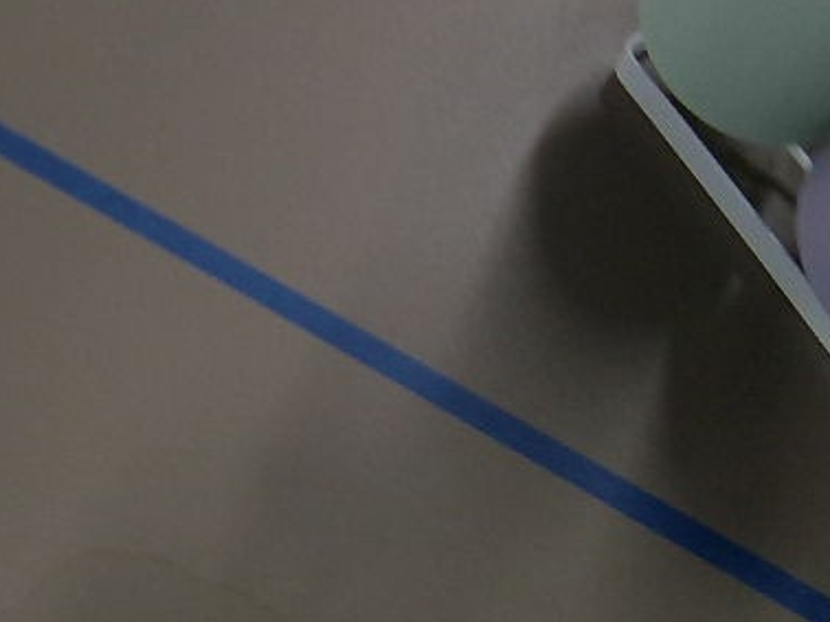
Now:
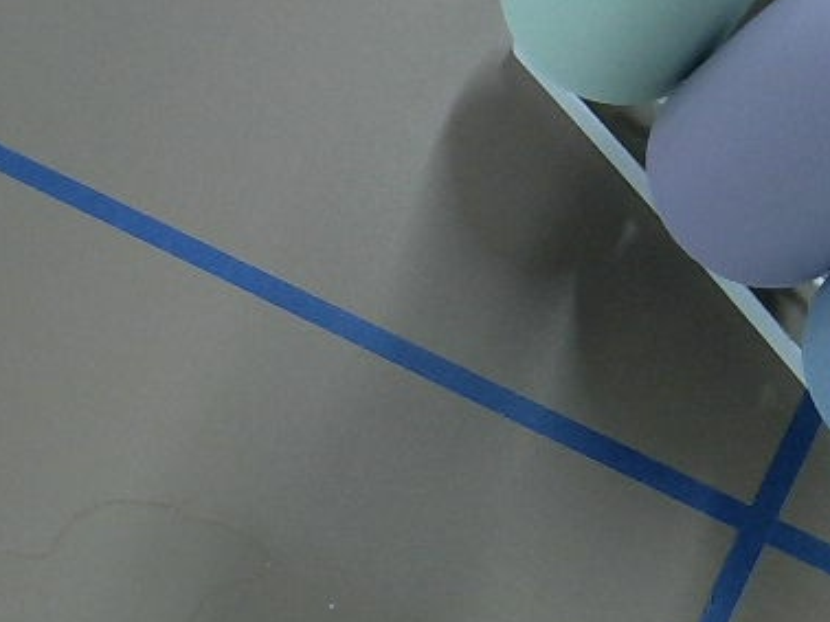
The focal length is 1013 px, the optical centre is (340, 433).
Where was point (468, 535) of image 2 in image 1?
[526, 621]
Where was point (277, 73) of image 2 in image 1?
[335, 68]
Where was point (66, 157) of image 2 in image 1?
[82, 145]
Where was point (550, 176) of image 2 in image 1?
[641, 213]
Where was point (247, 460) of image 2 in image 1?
[274, 517]
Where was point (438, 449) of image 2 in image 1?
[496, 519]
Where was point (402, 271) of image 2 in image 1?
[467, 309]
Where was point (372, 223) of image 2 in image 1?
[435, 251]
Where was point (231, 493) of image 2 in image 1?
[254, 555]
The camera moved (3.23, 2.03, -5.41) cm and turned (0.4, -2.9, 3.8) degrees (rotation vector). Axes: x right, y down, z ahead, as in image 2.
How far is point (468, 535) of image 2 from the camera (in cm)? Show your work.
Same point in image 1: (526, 621)
Lens distortion: small
With the camera's turn undone = (526, 621) rotated by (-0.4, 2.9, -3.8) degrees = (592, 616)
Disparity in x = 592 - 468 = 124 px
Pixels from centre = 592 - 340 = 252 px
Depth = (focal length * move right - pixels from centre * move ahead) / disparity = (1013 * 3.23 - 252 * (-5.41)) / 124 = (3271.99 - (-1363.32)) / 124 = 4635.31 / 124 = 37.4 cm
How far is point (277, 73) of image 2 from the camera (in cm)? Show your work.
Same point in image 1: (335, 68)
Lens distortion: small
With the camera's turn undone = (335, 68) rotated by (-0.4, 2.9, -3.8) degrees = (362, 75)
Disparity in x = 362 - 277 = 85 px
Pixels from centre = 362 - 340 = 22 px
Depth = (focal length * move right - pixels from centre * move ahead) / disparity = (1013 * 3.23 - 22 * (-5.41)) / 85 = (3271.99 - (-119.02)) / 85 = 3391.01 / 85 = 39.9 cm
